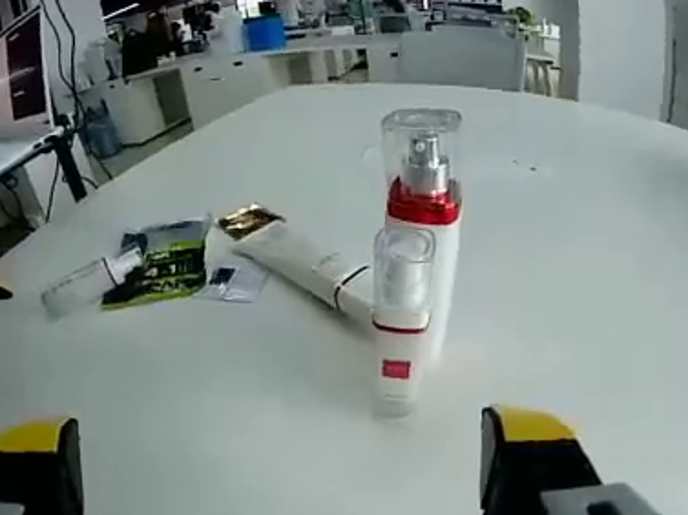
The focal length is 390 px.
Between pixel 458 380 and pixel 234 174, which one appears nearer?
pixel 458 380

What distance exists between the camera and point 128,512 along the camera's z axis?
16.8 centimetres

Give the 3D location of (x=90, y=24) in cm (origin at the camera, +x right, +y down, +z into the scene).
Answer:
(-287.6, -280.3, 318.4)

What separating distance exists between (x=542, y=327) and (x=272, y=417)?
0.710 feet

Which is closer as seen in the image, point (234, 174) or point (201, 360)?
point (201, 360)

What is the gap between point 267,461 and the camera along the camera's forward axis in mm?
206

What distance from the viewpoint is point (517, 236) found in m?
0.381

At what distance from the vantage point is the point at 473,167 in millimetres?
526

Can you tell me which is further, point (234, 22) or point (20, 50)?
point (234, 22)

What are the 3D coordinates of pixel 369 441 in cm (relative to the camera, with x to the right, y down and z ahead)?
(1.9, 11.2, 21.6)

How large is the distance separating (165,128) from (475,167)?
12.290 feet

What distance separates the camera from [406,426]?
0.223 metres

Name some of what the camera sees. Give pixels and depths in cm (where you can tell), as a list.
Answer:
- tabletop (646, 360)
- small clear-capped bottle (400, 315)
- red collar (426, 207): 18.7 cm

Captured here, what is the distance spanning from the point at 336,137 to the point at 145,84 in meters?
3.382

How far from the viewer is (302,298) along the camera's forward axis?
327 millimetres

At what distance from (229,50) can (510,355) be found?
3.000 m

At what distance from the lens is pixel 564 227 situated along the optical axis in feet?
1.276

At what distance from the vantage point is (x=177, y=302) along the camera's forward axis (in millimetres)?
331
